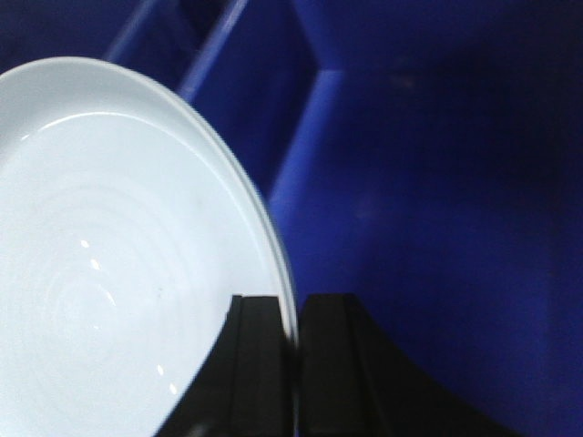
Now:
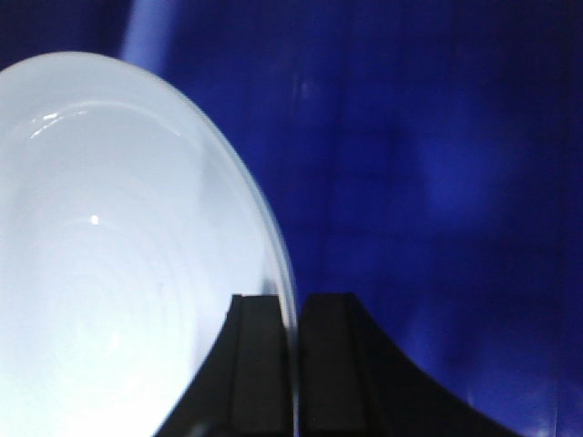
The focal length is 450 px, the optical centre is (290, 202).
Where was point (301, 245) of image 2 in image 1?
[385, 252]
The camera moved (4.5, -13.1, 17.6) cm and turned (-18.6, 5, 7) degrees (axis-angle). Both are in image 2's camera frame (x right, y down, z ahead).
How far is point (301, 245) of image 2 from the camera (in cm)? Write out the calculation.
In image 1: (385, 252)
Lens distortion: small
Without the rotation = (385, 252) rotated by (18.6, -5, -7) degrees = (342, 95)
Parallax in y = 95 - 245 = -150 px
Pixels from centre = 95 - 202 = -107 px
Depth = (focal length × move down - pixels from centre × move ahead) / parallax = (450 × (-13.1) - (-107) × 17.6) / (-150) = (-5895 - (-1883.2)) / (-150) = -4011.8 / (-150) = 26.7 cm
